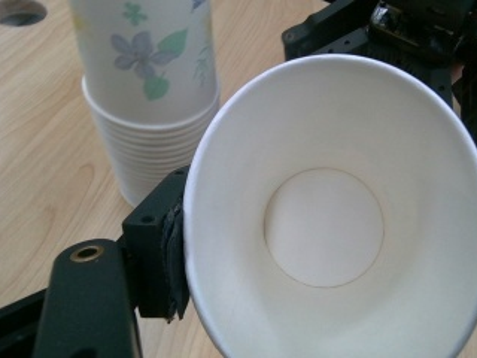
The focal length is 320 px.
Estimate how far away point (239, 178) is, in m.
0.095
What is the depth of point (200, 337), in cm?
20.7
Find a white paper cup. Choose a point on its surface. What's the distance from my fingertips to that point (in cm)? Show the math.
Where the fingertips would meet: at (316, 184), depth: about 11.2 cm
White paper cup: at (143, 39), depth: about 13.4 cm
Ahead = object depth - fingertip depth = 13.4 - 11.2 = 2.2 cm
Right of the fingertips: about -7.0 cm
Down from the fingertips: about -6.0 cm
Total distance = sqrt(ahead^2 + right^2 + down^2) = sqrt(2.2^2 + (-7.0)^2 + (-6.0)^2) = 9.5 cm
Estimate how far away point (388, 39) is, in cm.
17.2
